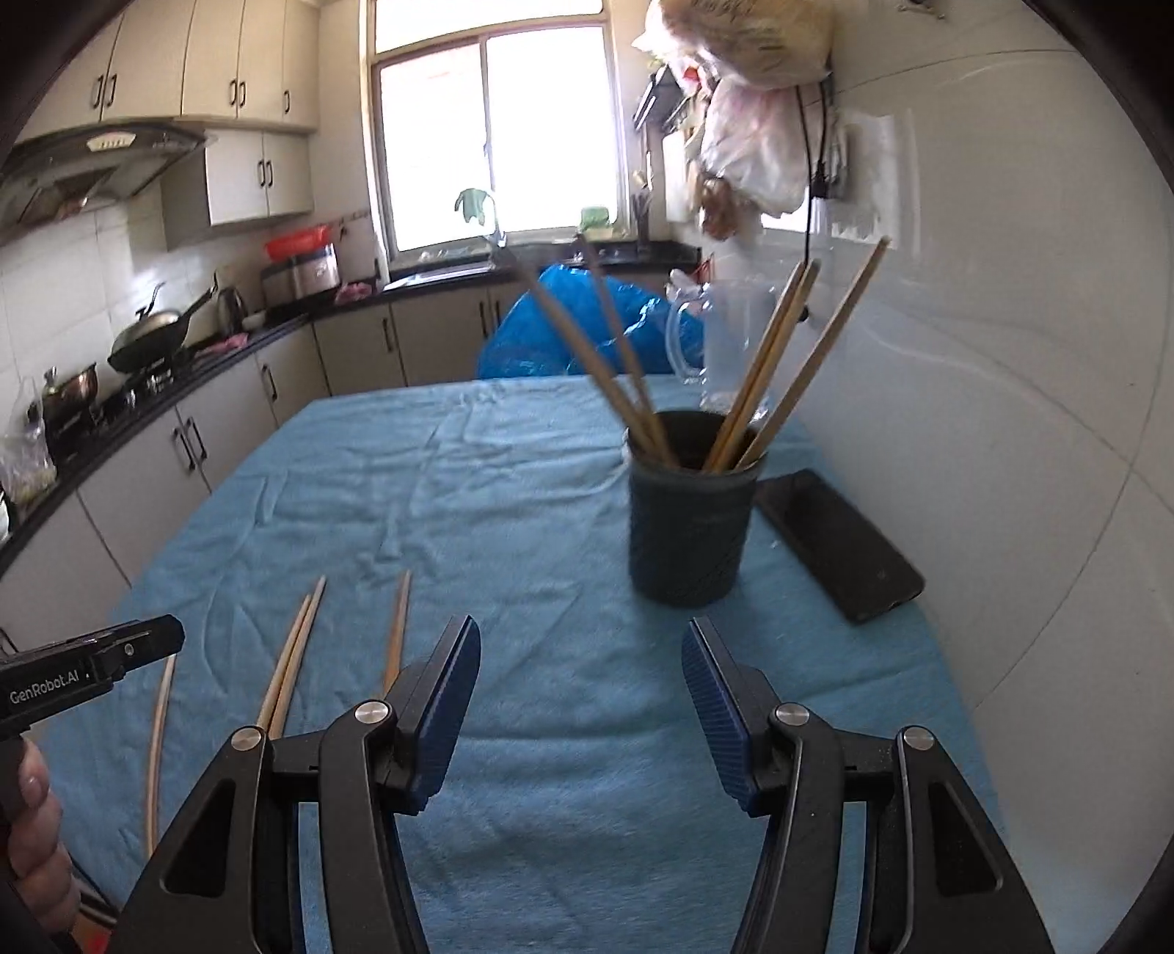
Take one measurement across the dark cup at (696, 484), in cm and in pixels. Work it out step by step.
Actual span: about 12.1 cm
Edge pixels: (696, 411), (696, 607)
Span in pixels = 607 - 411 = 196 px
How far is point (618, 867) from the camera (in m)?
0.147
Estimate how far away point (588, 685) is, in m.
0.230
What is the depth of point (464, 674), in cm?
10.2
